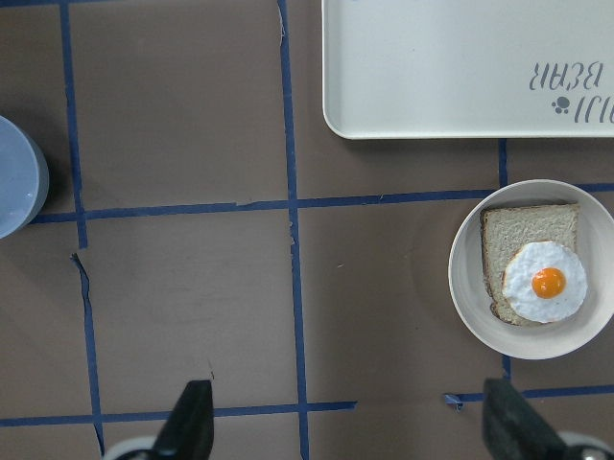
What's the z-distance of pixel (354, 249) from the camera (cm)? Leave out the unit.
51
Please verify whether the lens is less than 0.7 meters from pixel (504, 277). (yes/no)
yes
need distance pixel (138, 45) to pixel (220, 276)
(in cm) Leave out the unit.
27
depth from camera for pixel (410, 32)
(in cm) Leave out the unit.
49
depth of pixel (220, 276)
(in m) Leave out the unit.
0.51
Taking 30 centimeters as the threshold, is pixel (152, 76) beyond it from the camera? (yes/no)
yes
